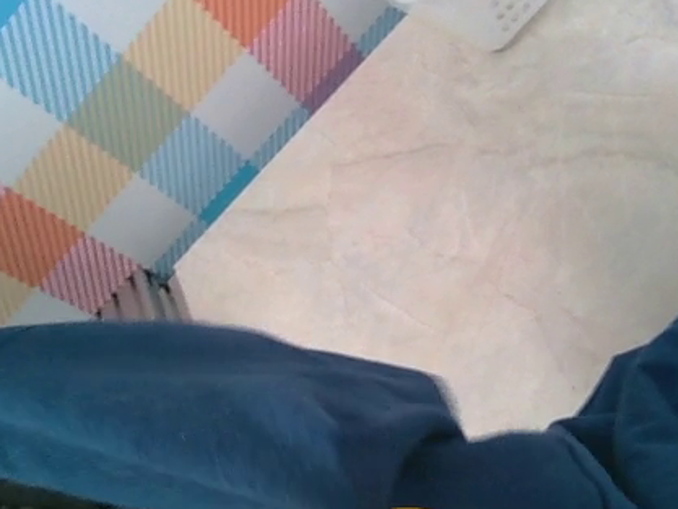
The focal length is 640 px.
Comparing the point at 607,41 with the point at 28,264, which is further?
the point at 28,264

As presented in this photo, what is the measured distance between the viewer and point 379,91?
24.18 inches

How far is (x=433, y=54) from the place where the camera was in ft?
1.939

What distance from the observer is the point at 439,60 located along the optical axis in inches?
22.83

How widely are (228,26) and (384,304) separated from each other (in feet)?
1.142

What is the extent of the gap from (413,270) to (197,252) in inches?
11.47

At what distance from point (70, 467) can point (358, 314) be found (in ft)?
1.258

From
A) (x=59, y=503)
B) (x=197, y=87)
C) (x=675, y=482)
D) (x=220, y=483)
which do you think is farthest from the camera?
(x=197, y=87)

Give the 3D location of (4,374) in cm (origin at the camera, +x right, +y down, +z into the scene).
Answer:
(-5.4, 1.9, 10.3)

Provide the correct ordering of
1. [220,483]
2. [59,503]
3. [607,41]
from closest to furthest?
[220,483], [59,503], [607,41]

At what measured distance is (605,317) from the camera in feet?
1.176

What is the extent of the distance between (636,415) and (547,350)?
12.1 cm

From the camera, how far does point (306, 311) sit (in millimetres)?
524

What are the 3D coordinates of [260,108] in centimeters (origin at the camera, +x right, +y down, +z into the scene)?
(-8.4, -15.8, 70.8)

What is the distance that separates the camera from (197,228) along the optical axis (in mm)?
751

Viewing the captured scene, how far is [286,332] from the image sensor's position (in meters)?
0.525

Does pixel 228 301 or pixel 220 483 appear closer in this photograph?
pixel 220 483

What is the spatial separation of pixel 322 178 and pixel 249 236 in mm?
95

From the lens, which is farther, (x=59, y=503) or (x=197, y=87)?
(x=197, y=87)

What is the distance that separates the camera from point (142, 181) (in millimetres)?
695

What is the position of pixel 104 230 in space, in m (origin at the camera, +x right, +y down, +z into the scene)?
(-0.255, -0.026, 0.705)

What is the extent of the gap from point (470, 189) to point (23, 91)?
1.381 feet

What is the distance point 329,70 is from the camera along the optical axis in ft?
2.358
